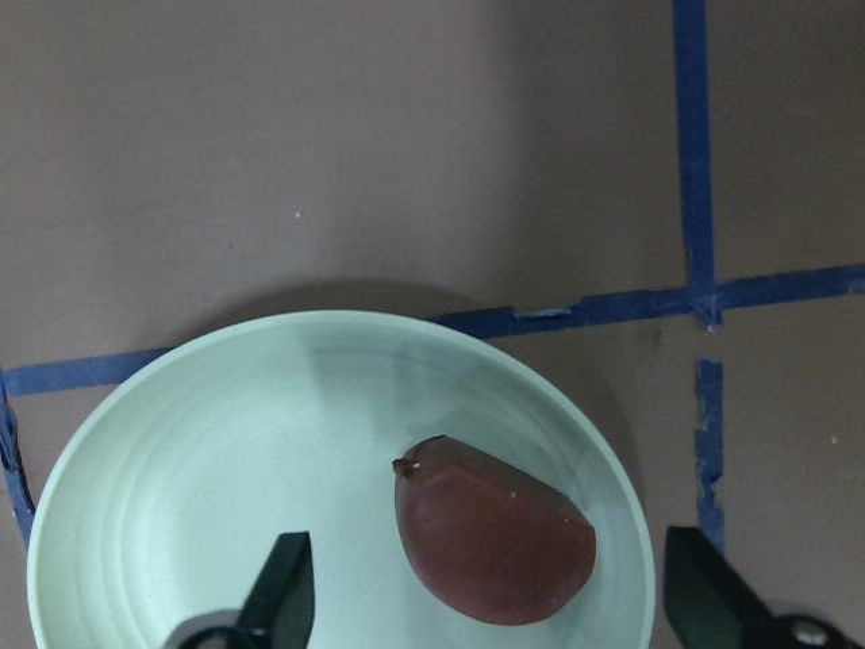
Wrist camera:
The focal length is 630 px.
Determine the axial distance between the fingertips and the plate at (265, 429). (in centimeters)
5.0 centimeters ahead.
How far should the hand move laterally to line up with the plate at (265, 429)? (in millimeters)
I'd say 69 millimeters left.
